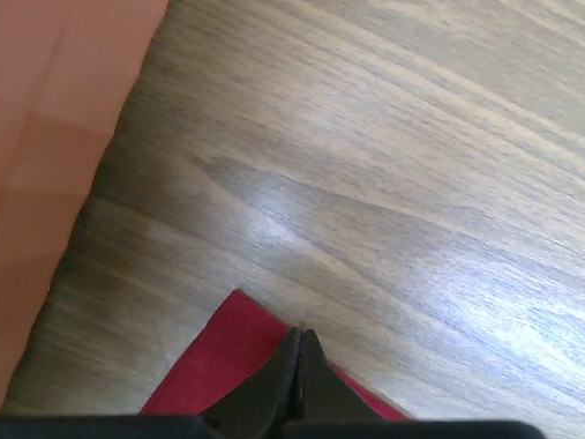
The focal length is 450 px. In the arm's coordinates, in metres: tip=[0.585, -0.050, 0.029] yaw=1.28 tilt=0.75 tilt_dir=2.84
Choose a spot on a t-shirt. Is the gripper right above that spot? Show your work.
T-shirt: at (219, 364)
Spot straight below the gripper: (301, 336)
Gap right in the image ≈ -0.028 m
Gap up in the image ≈ -0.008 m
Image right, in the arm's axes = (cos(yaw), sin(yaw)) = (cos(1.28), sin(1.28)) = (0.287, 0.958)
Image up, in the arm's axes = (-sin(yaw), cos(yaw)) = (-0.958, 0.287)
Move = gap right × image right + gap up × image up = -0.028 × (0.287, 0.958) + (-0.008) × (-0.958, 0.287) = (0.000, -0.029) m
Target = tip + move = (0.585, -0.050) + (0.000, -0.029) = (0.585, -0.079) m
Distance to move = √(0.000² + (-0.029)²) = 0.029 m
Lined up (within 0.02 m)? 0.029 ≥ 0.02, so no
